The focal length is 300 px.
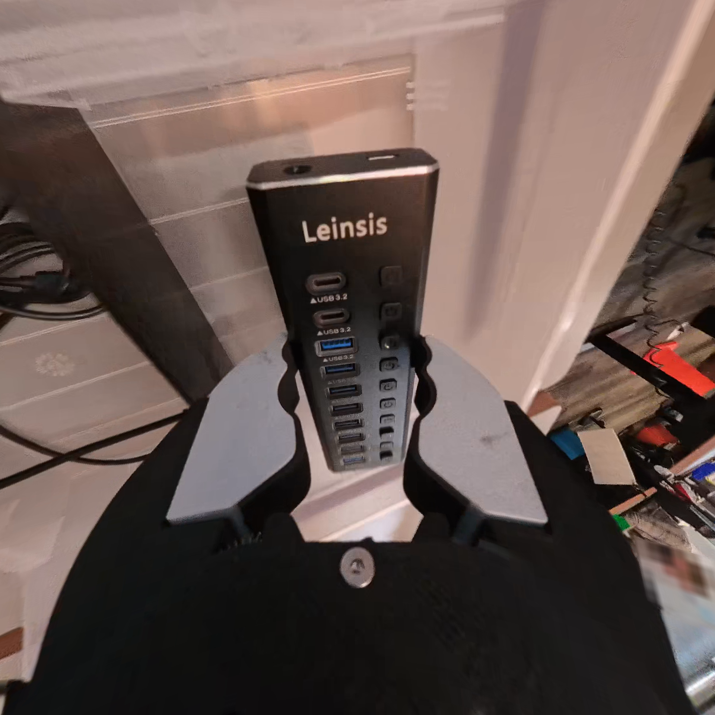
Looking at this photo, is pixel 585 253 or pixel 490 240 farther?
pixel 490 240

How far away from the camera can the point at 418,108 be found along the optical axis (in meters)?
0.145

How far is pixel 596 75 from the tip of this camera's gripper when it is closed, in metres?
0.200

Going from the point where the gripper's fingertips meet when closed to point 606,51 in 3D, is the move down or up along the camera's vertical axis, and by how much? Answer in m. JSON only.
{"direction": "up", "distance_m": 0.156}

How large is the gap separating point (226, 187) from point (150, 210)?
0.034 m

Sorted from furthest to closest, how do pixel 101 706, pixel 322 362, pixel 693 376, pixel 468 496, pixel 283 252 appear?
pixel 693 376
pixel 322 362
pixel 283 252
pixel 468 496
pixel 101 706

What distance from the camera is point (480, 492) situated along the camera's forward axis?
6.6 centimetres

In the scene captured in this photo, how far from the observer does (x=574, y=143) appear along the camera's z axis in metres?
0.188

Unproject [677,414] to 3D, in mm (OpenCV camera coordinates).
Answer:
(4240, 751, 3969)

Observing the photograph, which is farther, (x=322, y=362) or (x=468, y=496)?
(x=322, y=362)

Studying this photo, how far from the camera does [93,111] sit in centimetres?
10.8

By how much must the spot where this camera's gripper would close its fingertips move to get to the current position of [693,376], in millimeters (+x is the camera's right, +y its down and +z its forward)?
(2544, 150, 2124)

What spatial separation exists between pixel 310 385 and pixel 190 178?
0.340ft

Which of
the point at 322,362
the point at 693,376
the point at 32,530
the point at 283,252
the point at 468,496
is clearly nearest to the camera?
the point at 468,496

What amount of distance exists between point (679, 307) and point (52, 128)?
3.114m

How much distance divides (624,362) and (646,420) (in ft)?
11.169

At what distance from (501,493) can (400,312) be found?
6.7 centimetres

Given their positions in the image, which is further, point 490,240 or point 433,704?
point 490,240

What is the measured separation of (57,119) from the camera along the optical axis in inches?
3.41

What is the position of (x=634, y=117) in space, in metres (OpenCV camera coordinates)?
(0.177, -0.153, 0.191)

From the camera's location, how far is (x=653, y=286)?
1.773 metres

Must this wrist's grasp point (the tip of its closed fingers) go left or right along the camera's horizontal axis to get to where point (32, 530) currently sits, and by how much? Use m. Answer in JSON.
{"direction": "left", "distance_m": 0.192}

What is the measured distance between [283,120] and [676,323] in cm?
322.0

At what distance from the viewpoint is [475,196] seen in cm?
18.6

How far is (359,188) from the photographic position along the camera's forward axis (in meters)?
0.082

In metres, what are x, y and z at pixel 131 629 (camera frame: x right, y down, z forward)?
(-0.033, 0.039, 0.043)

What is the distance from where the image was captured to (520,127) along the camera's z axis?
0.169 metres
